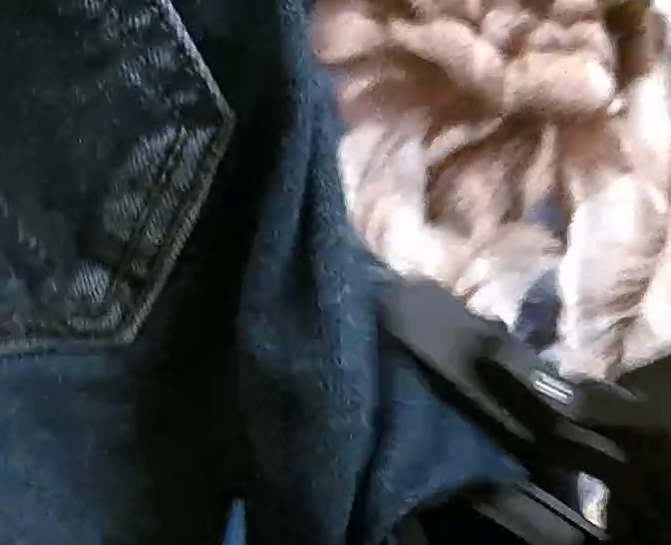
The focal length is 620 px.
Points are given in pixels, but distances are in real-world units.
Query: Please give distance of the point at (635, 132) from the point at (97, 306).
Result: 21.0 centimeters.
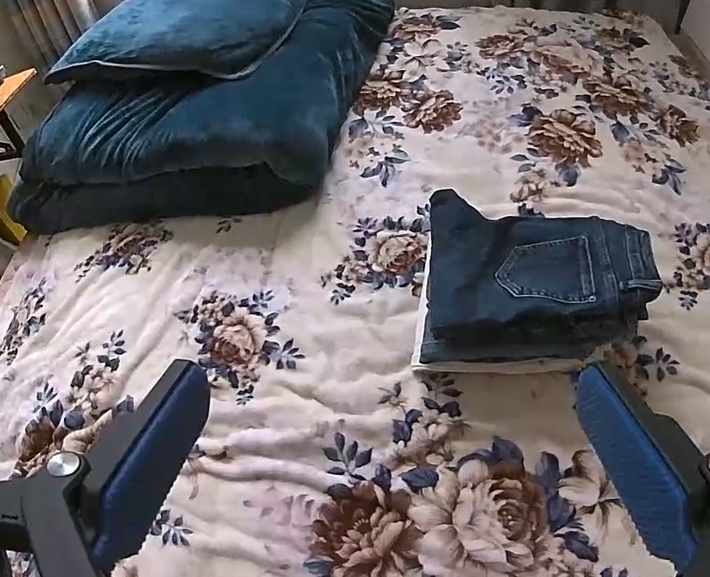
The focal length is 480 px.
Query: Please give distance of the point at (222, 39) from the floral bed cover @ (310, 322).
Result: 55.9 centimeters.
